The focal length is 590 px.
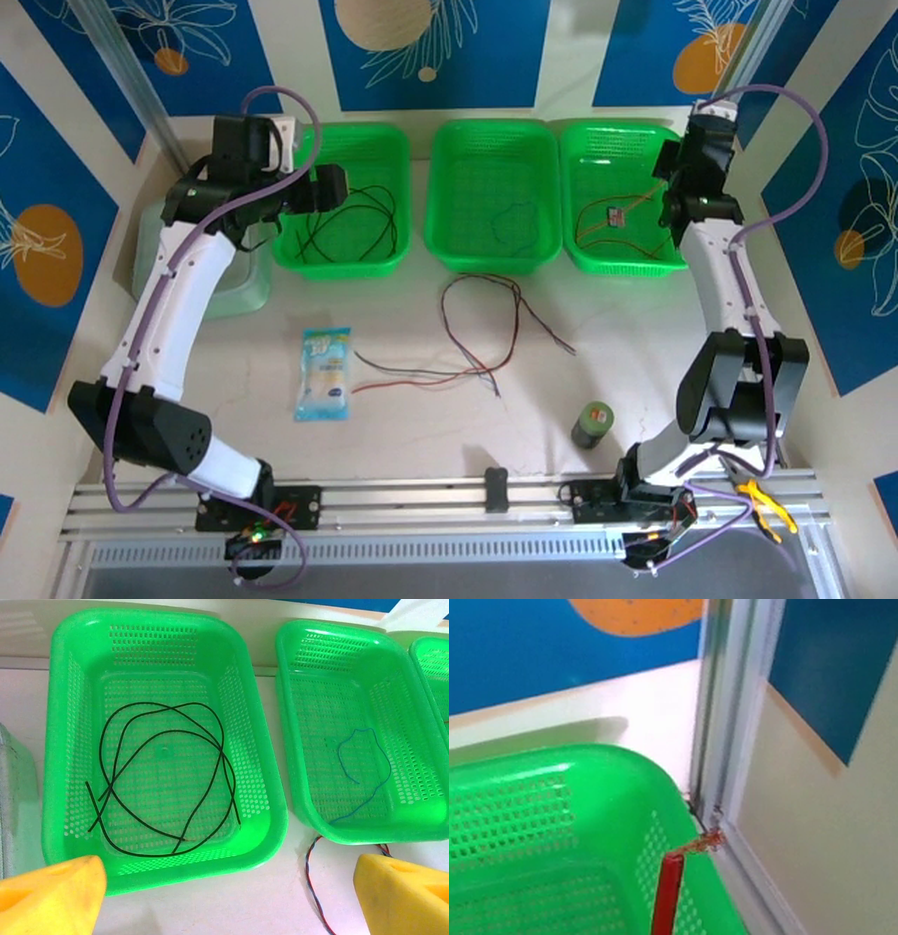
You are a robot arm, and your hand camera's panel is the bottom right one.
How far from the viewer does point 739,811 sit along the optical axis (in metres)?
0.54

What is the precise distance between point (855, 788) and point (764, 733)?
0.351 feet

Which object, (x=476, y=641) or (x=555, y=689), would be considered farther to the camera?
(x=555, y=689)

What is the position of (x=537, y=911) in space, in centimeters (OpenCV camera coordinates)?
(-10.0, 10.7, 42.4)

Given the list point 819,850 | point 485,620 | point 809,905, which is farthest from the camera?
point 809,905

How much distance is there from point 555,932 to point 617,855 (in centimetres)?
7.4

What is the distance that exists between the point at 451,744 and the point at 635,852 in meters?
0.15

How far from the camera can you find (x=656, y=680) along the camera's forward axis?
44.9cm

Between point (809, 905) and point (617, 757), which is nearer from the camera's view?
point (617, 757)

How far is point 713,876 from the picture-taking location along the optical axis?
34.6 centimetres

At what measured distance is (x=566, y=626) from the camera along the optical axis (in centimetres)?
38.3

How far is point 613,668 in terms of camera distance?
423mm

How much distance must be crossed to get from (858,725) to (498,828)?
0.844ft

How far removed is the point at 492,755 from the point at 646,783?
0.12m

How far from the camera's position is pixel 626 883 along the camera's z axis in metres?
0.44

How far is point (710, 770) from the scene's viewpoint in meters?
0.51

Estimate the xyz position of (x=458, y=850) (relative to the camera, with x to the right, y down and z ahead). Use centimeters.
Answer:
(-15.7, 6.2, 42.0)

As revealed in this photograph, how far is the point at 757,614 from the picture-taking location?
1.317ft

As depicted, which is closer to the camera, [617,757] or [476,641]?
[476,641]

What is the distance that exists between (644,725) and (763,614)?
0.13 meters

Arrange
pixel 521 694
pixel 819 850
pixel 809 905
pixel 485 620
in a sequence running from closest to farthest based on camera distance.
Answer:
1. pixel 485 620
2. pixel 521 694
3. pixel 819 850
4. pixel 809 905

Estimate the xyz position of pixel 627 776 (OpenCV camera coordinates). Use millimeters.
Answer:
(-32, 7, 408)

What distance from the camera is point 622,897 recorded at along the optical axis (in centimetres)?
43.6
